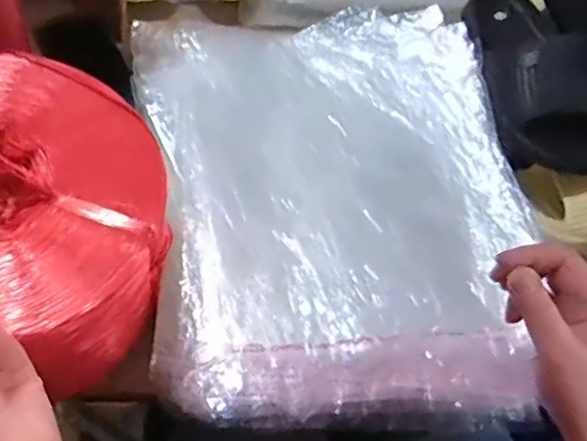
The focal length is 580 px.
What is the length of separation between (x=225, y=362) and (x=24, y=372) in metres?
0.17

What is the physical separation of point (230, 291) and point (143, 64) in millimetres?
313

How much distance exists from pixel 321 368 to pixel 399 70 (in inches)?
14.64

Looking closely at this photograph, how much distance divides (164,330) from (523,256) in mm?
276

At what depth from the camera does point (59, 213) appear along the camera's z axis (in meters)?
0.43

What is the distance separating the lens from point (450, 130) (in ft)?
2.11

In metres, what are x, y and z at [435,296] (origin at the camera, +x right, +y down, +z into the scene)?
(0.124, 0.067, 0.529)

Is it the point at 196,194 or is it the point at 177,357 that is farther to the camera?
the point at 196,194

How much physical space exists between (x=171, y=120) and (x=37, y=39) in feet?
0.73

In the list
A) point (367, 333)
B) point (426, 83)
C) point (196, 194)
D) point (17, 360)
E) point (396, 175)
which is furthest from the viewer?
point (426, 83)

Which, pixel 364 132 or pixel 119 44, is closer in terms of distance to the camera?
pixel 364 132

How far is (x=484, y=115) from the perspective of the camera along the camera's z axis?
662 millimetres

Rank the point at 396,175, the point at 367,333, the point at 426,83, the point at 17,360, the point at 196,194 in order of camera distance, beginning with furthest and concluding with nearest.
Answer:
the point at 426,83 → the point at 396,175 → the point at 196,194 → the point at 367,333 → the point at 17,360

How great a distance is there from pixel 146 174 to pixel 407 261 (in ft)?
0.82

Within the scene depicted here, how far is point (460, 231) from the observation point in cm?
58.2

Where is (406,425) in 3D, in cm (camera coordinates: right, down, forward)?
(9.5, 17.4, 50.4)

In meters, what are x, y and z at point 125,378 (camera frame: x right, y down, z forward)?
(-0.148, 0.138, 0.498)

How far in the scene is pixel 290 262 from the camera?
20.54 inches

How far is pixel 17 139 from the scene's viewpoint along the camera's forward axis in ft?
1.50

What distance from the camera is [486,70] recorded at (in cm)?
67.9

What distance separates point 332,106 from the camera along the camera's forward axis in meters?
0.65

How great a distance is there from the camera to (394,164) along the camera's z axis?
60.8cm

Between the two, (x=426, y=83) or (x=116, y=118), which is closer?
(x=116, y=118)
